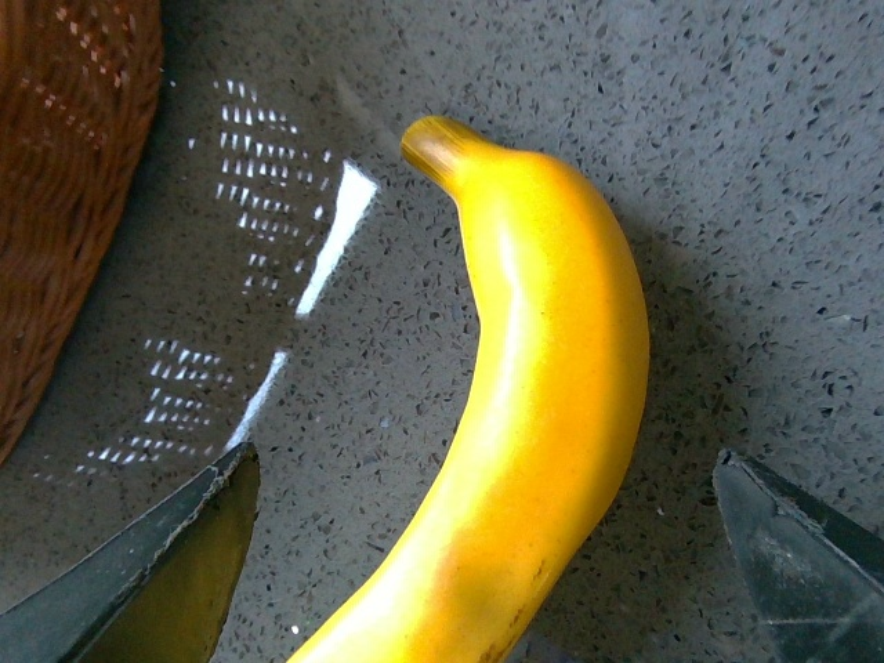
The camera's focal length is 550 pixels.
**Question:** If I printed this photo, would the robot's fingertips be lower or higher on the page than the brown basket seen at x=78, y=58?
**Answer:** lower

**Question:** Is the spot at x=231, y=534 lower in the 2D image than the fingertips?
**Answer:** yes

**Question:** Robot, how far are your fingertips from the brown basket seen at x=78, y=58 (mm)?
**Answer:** 163

